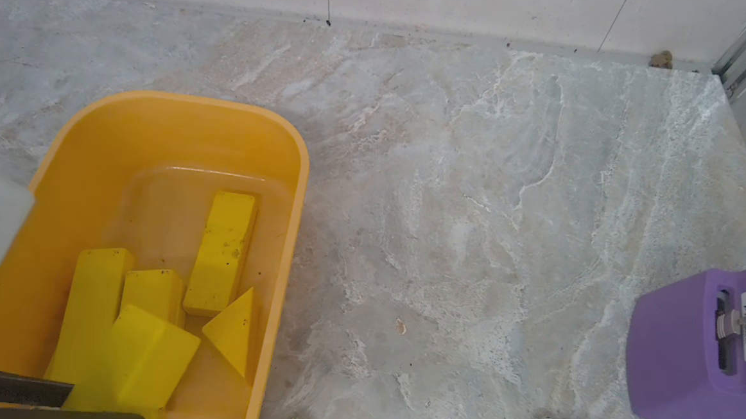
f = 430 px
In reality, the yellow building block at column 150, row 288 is 4 cm wide.
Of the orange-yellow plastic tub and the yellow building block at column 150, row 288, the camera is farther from the orange-yellow plastic tub.
